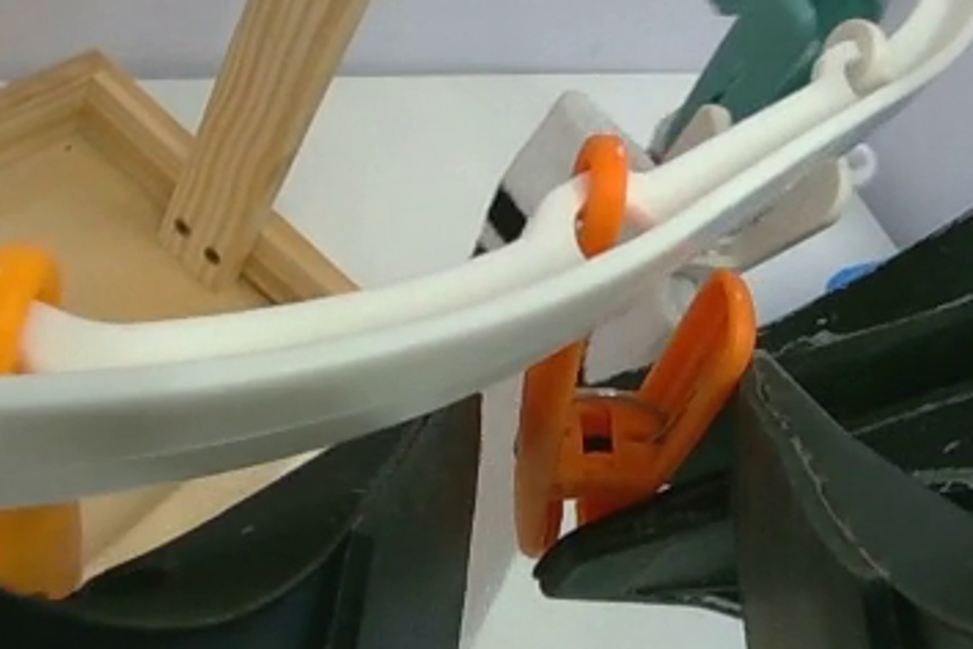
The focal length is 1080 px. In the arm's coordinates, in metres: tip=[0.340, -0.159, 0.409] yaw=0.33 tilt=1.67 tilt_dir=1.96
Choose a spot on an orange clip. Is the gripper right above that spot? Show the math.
Orange clip: pixel (592, 446)
Where the gripper would land: (598, 379)
Offset right in the picture ≈ 0.002 m
Offset up in the picture ≈ -0.008 m
Picture right, in the arm's axes = (cos(yaw), sin(yaw)) = (cos(0.33), sin(0.33)) = (0.946, 0.324)
Picture up, in the arm's axes = (-sin(yaw), cos(yaw)) = (-0.324, 0.946)
Move = offset right × picture right + offset up × picture up = 0.002 × (0.946, 0.324) + (-0.008) × (-0.324, 0.946) = (0.004, -0.007) m
Target = tip + move = (0.340, -0.159) + (0.004, -0.007) = (0.344, -0.166) m
Length of the move = √(0.004² + (-0.007)²) = 0.008 m
Lined up (within 0.02 m)? 0.008 < 0.02, so yes
